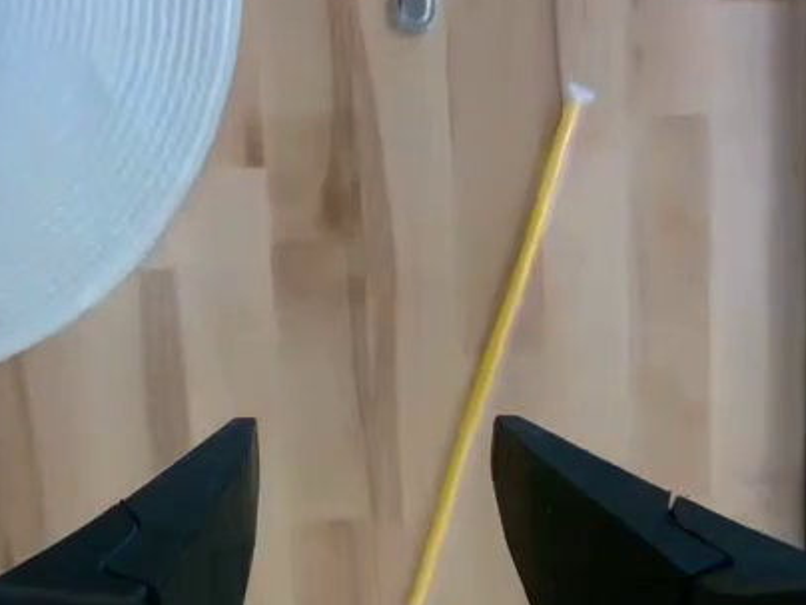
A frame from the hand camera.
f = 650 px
### How far does the hand need to go straight ahead to be even with the yellow stick at column 493, row 356?
1. 19.9 centimeters 2. 9.7 centimeters 3. 13.9 centimeters
1

### Operator check: the yellow stick at column 493, row 356 left or right of TCP?
1. left 2. right
2

